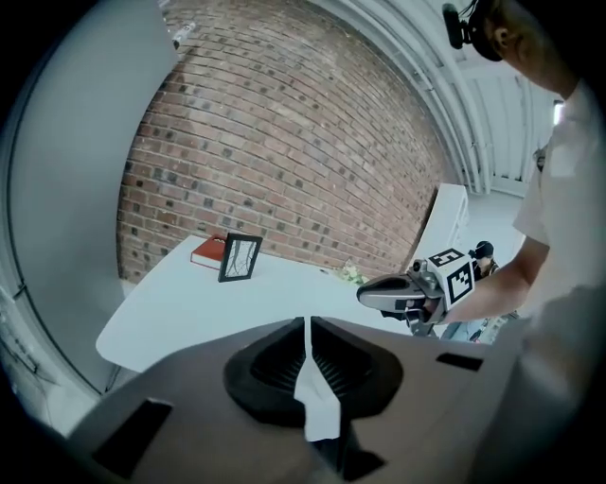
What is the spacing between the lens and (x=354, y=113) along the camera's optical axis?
647mm

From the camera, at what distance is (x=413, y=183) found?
1007 millimetres

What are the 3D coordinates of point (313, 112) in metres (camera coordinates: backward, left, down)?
(-0.581, -0.048, -0.670)

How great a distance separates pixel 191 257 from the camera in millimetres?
397

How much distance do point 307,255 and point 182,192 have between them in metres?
0.726

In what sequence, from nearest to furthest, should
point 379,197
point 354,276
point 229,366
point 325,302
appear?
1. point 229,366
2. point 325,302
3. point 354,276
4. point 379,197

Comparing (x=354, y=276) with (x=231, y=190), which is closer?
(x=231, y=190)

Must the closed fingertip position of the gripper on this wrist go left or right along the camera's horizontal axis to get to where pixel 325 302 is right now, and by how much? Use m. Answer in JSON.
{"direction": "right", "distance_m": 0.074}

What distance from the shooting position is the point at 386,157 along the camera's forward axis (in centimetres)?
82.5

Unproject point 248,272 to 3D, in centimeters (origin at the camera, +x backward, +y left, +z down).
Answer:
(-45.6, 18.7, 9.9)

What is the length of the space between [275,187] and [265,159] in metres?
0.141

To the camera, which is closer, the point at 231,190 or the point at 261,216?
the point at 231,190

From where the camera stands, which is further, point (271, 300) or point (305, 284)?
point (305, 284)

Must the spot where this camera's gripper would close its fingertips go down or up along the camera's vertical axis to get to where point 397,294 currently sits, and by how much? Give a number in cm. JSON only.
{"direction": "down", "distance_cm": 2.6}

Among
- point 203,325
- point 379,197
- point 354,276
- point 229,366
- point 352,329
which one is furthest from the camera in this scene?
point 379,197

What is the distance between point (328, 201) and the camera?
0.784m

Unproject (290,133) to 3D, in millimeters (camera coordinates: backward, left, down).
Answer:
(-587, 68, -529)

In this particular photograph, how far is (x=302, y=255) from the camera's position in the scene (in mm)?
839

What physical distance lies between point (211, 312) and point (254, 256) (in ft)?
0.697

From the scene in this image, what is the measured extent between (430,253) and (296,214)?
4.271 feet

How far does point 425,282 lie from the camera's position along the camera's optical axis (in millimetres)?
188

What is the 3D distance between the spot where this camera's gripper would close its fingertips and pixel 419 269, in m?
0.220

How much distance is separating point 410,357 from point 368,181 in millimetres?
985

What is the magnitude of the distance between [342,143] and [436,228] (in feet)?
3.958

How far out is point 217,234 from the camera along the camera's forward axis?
24.37 inches

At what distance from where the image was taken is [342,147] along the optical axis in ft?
2.300

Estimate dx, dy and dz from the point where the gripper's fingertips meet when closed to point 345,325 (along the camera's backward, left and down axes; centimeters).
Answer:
(1.4, -2.2, 0.8)
